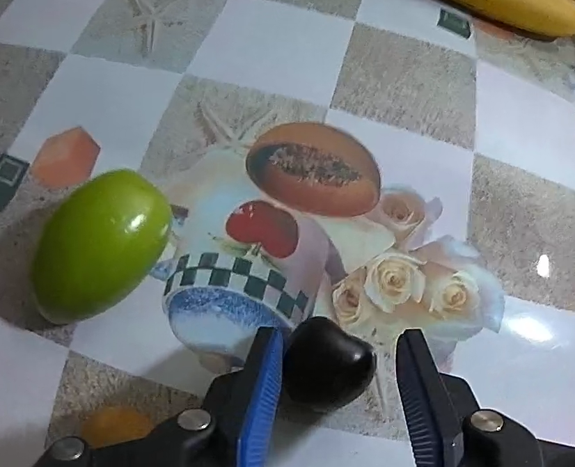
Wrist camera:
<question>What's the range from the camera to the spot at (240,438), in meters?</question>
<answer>Around 0.078 m</answer>
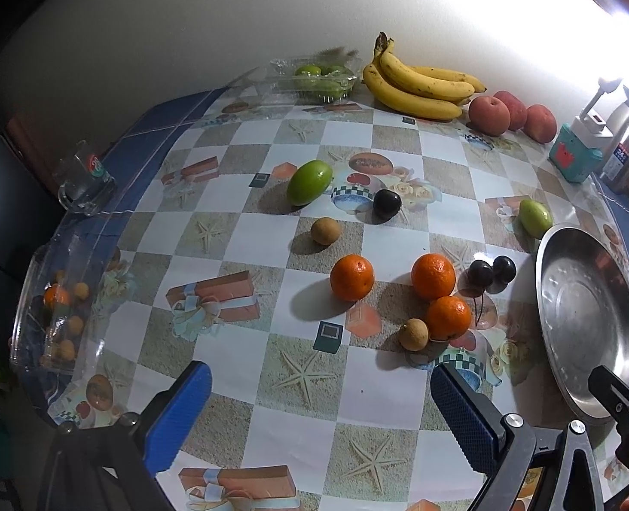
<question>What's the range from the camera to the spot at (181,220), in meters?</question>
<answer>Around 0.294 m</answer>
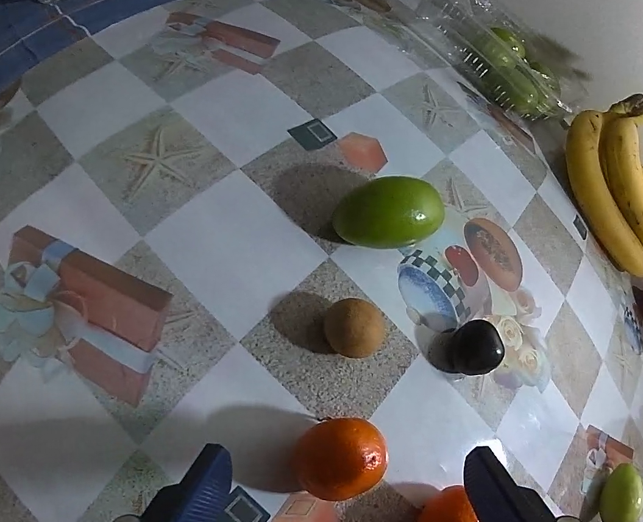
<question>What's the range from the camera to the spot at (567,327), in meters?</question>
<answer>Around 0.228 m</answer>
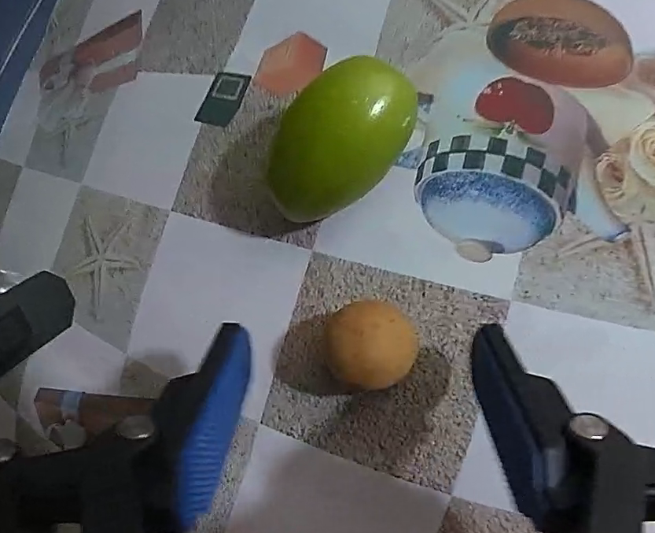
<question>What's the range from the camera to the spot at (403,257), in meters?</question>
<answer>Around 0.152 m</answer>
